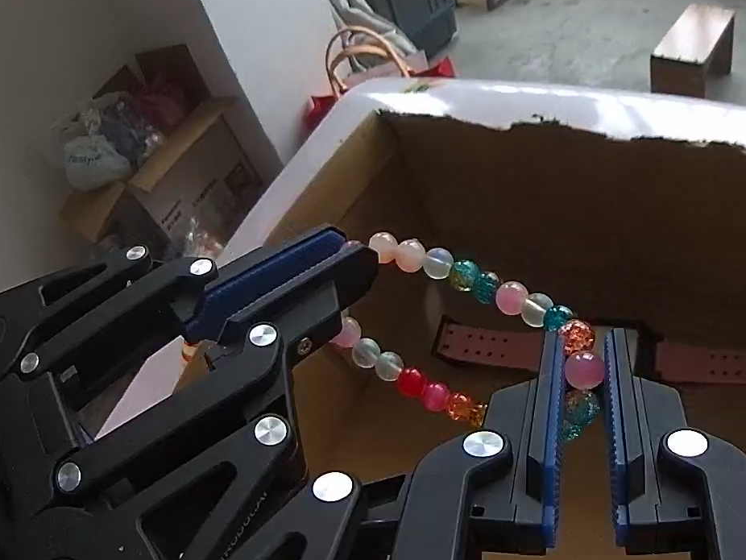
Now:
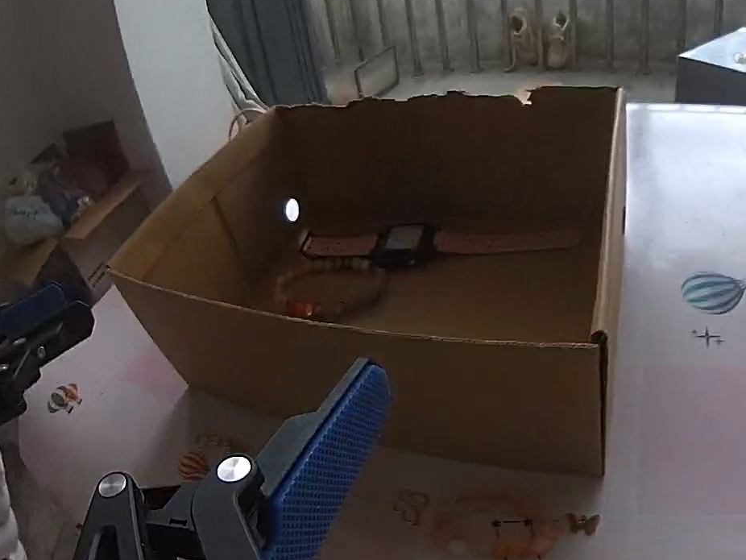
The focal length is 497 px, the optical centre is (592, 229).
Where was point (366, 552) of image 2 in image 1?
out of view
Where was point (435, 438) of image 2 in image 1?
out of view
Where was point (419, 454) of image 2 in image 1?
out of view
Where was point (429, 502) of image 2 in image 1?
out of view
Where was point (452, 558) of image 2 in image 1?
out of view
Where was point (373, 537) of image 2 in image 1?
out of view
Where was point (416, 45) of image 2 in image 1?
out of view
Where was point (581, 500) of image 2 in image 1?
out of view
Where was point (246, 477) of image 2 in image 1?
on the gripper
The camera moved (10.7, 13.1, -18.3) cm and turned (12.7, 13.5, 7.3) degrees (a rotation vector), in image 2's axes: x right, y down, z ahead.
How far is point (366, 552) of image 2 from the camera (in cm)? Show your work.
Same point in image 1: out of view, so can't triangulate
Depth by eye: about 18.4 cm
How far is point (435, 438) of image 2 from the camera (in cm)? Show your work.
Same point in image 1: out of view, so can't triangulate
Depth by eye: about 21.5 cm
